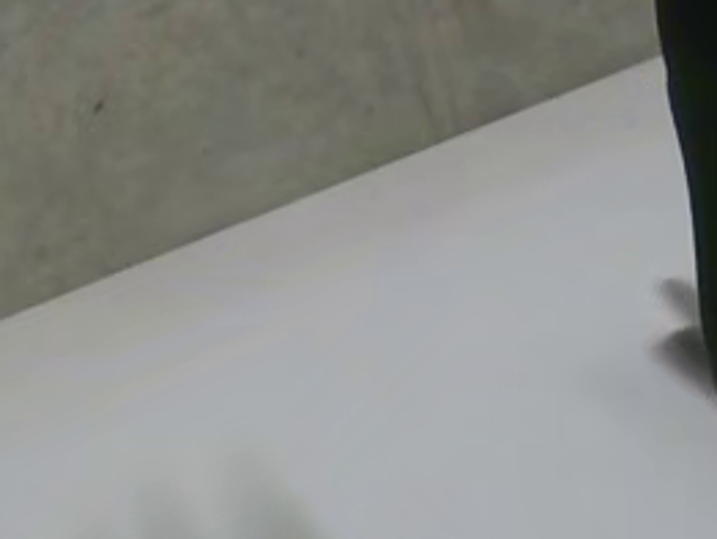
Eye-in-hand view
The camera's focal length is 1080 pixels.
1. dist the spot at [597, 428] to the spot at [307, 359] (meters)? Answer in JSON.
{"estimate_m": 0.152}
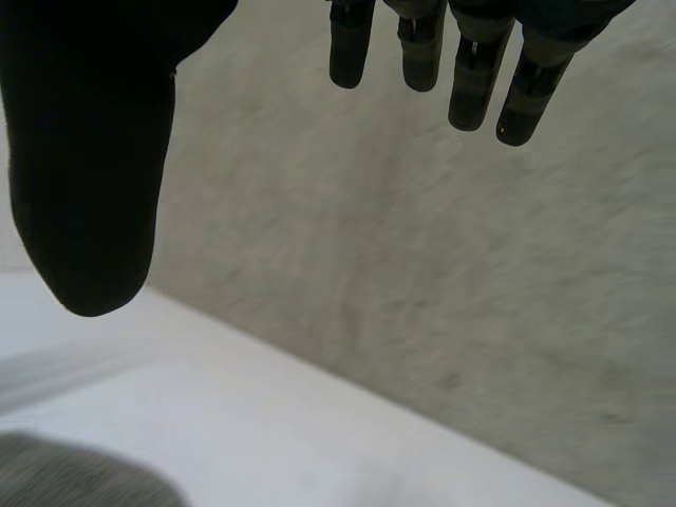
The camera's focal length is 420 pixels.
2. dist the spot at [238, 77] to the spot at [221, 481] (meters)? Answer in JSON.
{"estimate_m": 0.655}
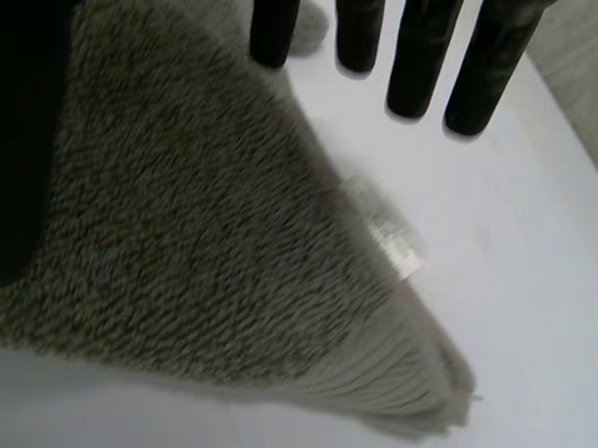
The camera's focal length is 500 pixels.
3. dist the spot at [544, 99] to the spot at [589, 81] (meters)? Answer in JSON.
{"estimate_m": 0.054}
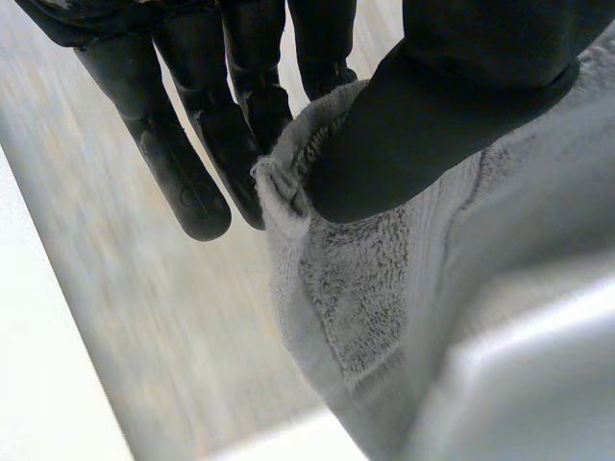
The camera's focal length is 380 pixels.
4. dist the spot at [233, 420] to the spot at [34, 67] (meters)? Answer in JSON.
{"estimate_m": 0.605}
